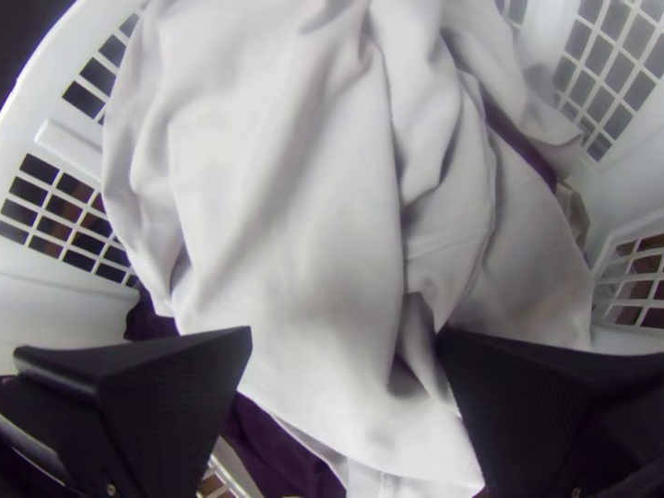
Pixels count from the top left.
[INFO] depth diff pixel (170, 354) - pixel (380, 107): -36 millimetres.
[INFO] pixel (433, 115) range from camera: 96 millimetres.
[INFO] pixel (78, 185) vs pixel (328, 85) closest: Pixel (328, 85).
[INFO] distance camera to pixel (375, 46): 99 millimetres.
